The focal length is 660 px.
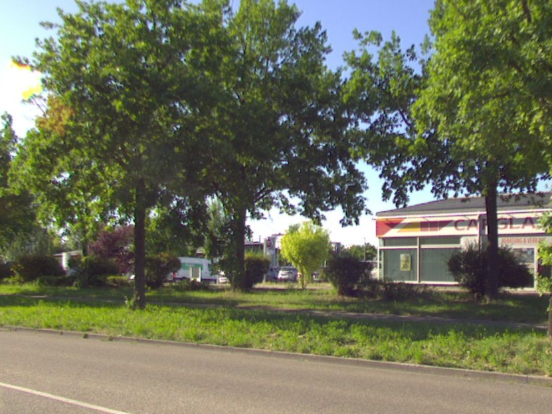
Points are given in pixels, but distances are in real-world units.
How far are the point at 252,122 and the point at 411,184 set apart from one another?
7.80 metres

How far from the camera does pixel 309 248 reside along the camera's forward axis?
39.9 m

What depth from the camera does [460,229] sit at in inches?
1330

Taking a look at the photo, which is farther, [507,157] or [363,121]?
[363,121]

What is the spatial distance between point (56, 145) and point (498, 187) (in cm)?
1386

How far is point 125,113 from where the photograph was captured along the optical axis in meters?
16.4

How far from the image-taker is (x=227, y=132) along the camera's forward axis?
751 inches

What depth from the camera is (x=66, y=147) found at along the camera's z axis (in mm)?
16600

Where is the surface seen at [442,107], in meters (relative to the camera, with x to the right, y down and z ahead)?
(3.26, -1.86, 12.92)

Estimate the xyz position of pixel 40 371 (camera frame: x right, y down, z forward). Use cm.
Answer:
(-367, 250, 1040)

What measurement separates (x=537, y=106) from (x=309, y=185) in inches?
541

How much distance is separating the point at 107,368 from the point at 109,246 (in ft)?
172

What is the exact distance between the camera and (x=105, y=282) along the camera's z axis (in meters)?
37.1

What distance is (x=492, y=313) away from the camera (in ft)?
62.3

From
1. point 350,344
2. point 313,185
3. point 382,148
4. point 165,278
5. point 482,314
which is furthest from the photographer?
point 165,278

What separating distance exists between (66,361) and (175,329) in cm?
396

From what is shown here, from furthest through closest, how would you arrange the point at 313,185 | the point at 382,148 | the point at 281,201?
the point at 281,201 → the point at 313,185 → the point at 382,148

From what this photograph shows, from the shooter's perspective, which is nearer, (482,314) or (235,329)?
(235,329)

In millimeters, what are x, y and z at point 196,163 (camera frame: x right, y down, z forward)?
(-2020, -1065, 17366)

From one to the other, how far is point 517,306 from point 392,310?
3.92m

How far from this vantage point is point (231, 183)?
1863 cm

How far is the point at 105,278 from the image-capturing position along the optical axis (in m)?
38.2

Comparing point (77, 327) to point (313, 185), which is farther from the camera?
point (313, 185)
